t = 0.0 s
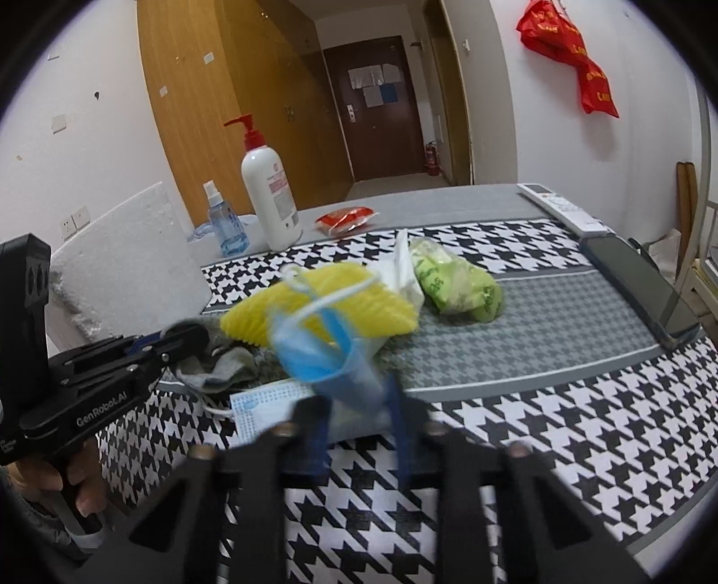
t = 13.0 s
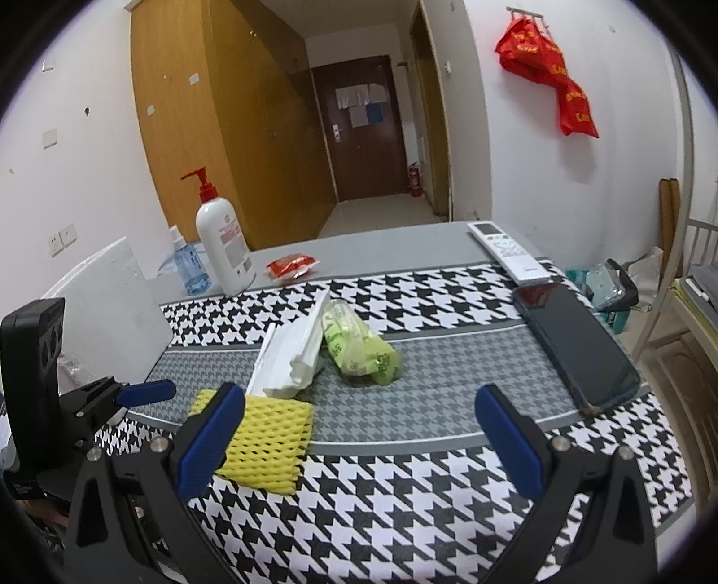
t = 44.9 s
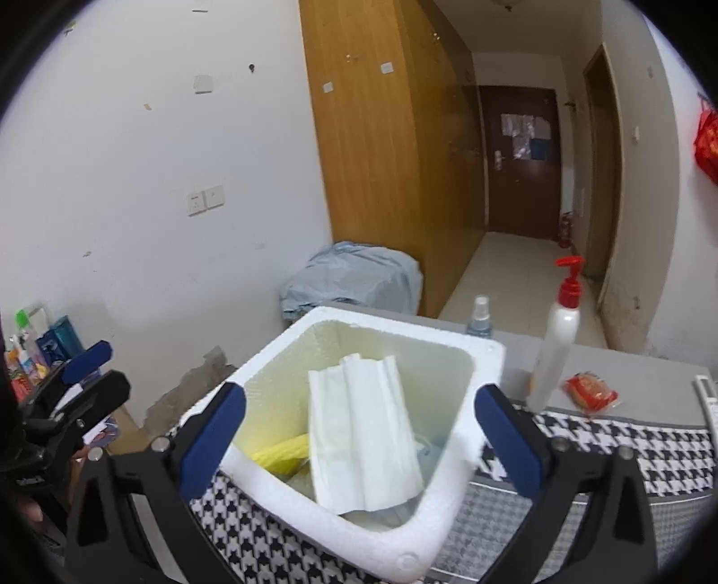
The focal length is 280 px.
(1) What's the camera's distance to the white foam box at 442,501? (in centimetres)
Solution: 9.8
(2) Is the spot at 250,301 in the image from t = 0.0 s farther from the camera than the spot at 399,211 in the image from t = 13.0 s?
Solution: no
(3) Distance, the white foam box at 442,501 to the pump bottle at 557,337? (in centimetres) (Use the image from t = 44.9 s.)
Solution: 22.9
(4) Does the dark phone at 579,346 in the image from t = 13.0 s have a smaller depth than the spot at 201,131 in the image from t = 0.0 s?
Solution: yes
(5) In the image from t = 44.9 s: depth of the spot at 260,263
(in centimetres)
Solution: 124.5
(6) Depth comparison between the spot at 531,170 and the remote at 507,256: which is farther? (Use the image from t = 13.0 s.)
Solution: spot at 531,170
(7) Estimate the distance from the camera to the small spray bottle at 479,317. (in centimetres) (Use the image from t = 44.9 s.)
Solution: 31.8
